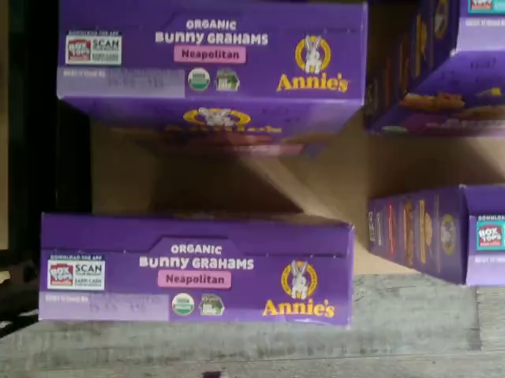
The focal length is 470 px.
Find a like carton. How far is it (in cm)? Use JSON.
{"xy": [213, 60], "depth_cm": 21.1}
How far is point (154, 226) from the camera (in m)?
0.21
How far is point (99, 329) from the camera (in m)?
0.48
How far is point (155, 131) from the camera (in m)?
0.28
